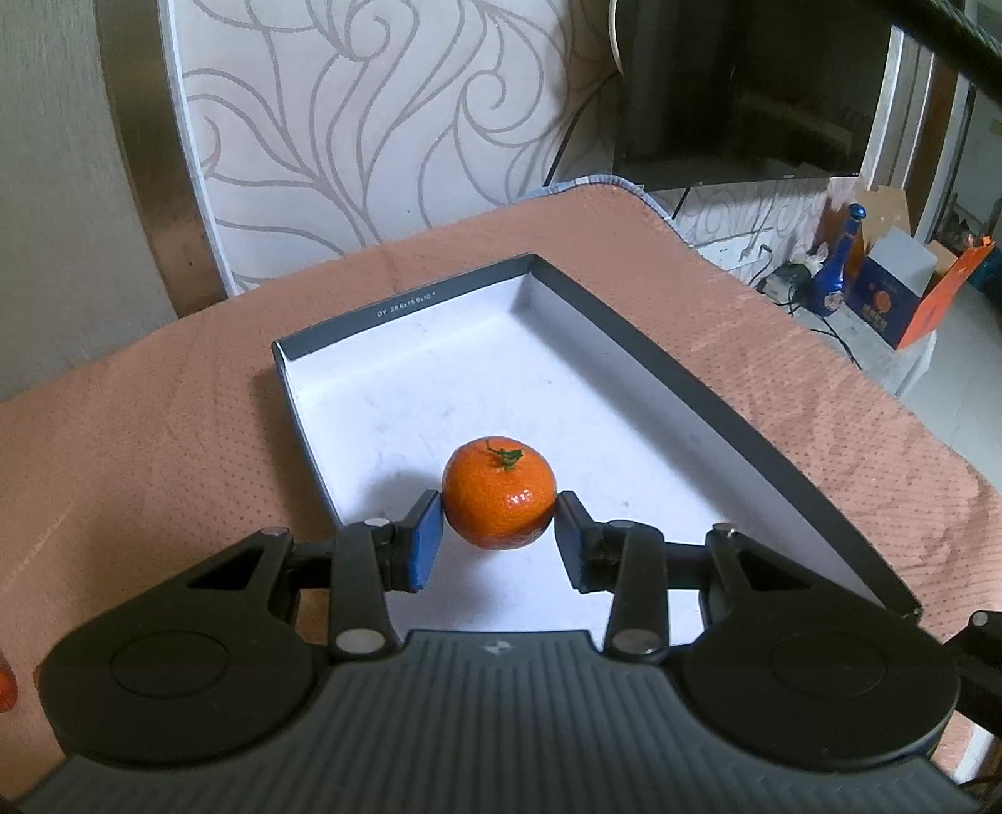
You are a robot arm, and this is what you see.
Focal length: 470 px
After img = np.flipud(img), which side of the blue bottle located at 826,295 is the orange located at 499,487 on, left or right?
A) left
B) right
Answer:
A) left
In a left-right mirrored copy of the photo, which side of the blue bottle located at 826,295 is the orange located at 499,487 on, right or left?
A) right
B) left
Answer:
A) right
